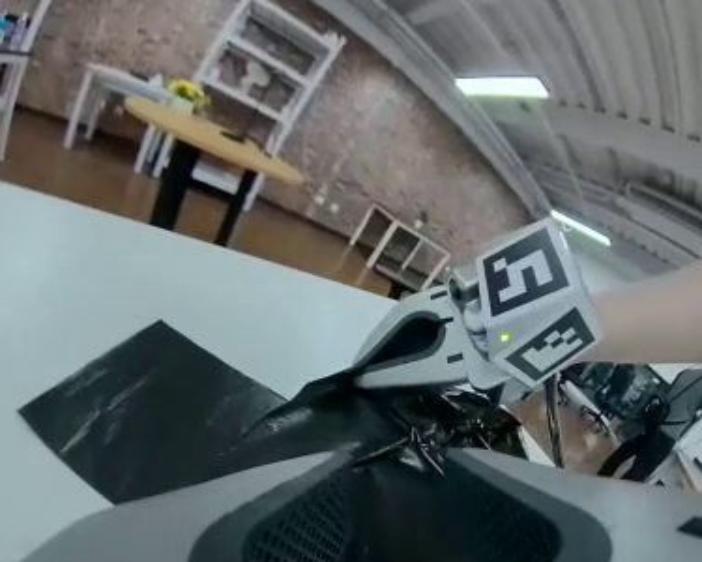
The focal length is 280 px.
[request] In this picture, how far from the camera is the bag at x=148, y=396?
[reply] Its depth is about 0.15 meters.
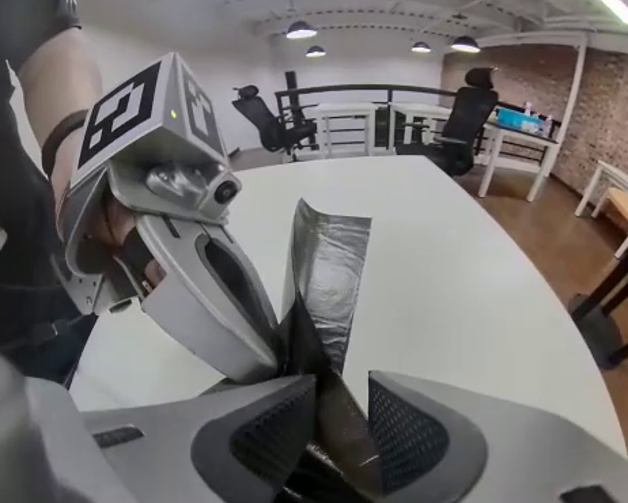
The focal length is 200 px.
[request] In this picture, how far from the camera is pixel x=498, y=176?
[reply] Its depth is about 2.10 meters.
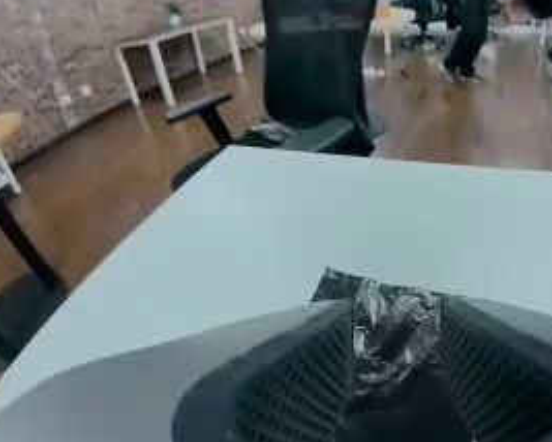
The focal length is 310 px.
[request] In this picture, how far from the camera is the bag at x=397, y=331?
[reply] Its depth is about 0.19 meters.
